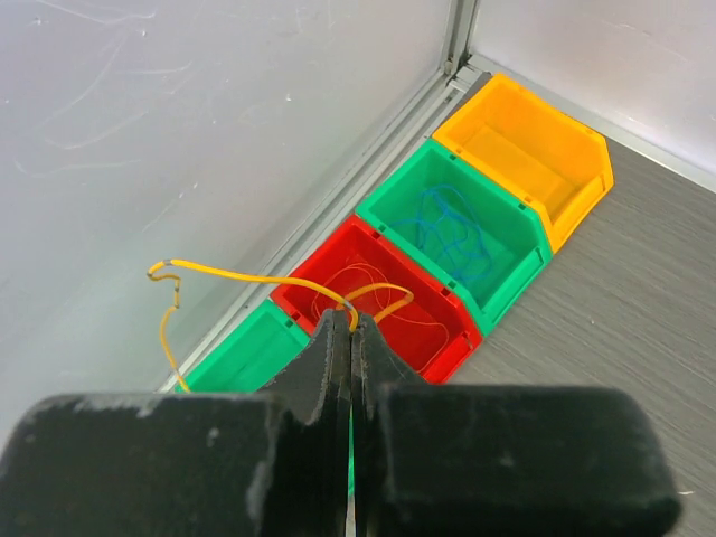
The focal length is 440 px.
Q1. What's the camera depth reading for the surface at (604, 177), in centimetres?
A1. 48.5

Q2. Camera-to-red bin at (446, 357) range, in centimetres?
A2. 43.0

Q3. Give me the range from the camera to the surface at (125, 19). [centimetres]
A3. 24.1

